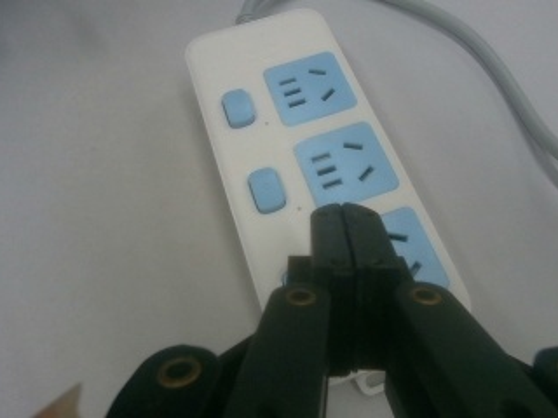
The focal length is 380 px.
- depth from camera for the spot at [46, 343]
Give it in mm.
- 164 mm
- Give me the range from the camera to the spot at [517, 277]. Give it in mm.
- 156 mm
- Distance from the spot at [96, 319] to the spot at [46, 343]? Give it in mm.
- 21 mm
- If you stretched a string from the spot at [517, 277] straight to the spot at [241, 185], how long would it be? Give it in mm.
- 124 mm
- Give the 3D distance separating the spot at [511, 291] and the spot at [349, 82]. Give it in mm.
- 115 mm
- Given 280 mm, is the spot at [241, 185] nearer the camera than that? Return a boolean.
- true
